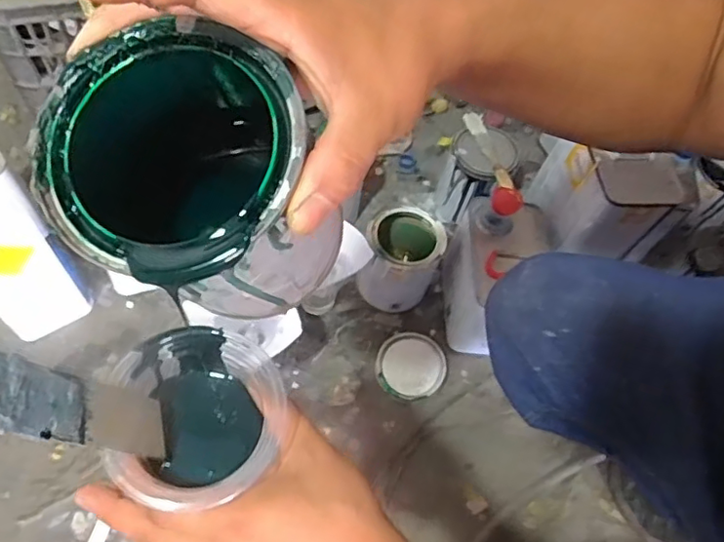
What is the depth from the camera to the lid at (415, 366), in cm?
82.8
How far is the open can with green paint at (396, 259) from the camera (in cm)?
84.7
